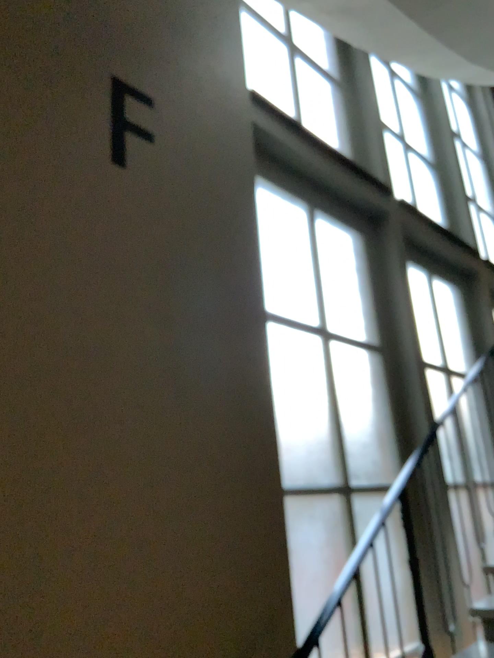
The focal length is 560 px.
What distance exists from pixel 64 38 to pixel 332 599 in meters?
2.20

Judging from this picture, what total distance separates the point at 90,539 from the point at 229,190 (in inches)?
62.3

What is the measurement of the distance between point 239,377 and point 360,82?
3.03m

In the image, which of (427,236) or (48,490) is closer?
(48,490)

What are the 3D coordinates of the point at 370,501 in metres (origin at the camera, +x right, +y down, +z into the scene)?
(0.71, 1.02, 3.20)

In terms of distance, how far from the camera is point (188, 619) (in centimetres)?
176

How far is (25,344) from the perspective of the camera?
63.1 inches

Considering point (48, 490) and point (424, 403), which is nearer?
point (48, 490)

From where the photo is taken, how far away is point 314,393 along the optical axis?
10.2ft

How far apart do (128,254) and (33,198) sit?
37 cm

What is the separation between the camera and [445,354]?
14.7 ft

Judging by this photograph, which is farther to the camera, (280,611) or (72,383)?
(280,611)

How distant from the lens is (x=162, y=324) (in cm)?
202

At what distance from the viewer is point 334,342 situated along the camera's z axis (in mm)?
3521

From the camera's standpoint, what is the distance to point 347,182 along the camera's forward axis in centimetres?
374

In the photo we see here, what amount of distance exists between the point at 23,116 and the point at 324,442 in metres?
2.14

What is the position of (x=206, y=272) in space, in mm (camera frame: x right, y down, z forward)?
(-162, -200, 2268)

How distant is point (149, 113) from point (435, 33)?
6.94ft

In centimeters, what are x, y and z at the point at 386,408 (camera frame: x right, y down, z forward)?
(92, 57, 369)

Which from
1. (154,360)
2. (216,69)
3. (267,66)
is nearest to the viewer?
(154,360)

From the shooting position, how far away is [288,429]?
2.90m

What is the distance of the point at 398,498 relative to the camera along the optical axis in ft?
8.64

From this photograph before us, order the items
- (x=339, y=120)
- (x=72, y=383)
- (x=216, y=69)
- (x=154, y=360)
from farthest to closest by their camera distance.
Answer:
(x=339, y=120), (x=216, y=69), (x=154, y=360), (x=72, y=383)
